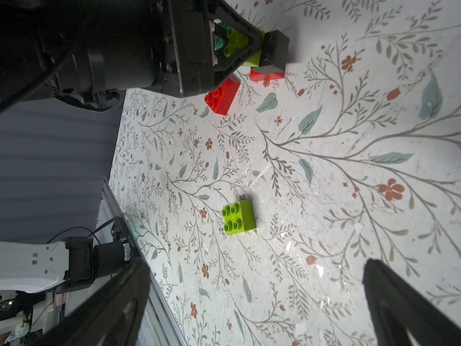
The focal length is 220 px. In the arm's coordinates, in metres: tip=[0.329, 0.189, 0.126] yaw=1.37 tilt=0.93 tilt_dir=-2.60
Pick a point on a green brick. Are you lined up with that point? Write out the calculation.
Green brick: pixel (239, 216)
Spot straight below the gripper: (357, 232)
Error right in the picture ~ -0.123 m
Error up in the picture ~ 0.003 m
Picture right, in the arm's axes = (cos(yaw), sin(yaw)) = (cos(1.37), sin(1.37)) = (0.199, 0.980)
Picture up, in the arm's axes = (-sin(yaw), cos(yaw)) = (-0.980, 0.199)
Move = error right * picture right + error up * picture up = -0.123 * (0.199, 0.980) + 0.003 * (-0.980, 0.199) = (-0.027, -0.120) m
Target = tip + move = (0.329, 0.189) + (-0.027, -0.120) = (0.302, 0.069) m
Distance to move = sqrt((-0.027)**2 + (-0.120)**2) = 0.123 m
Lined up (within 0.02 m)? 0.123 >= 0.02, so no
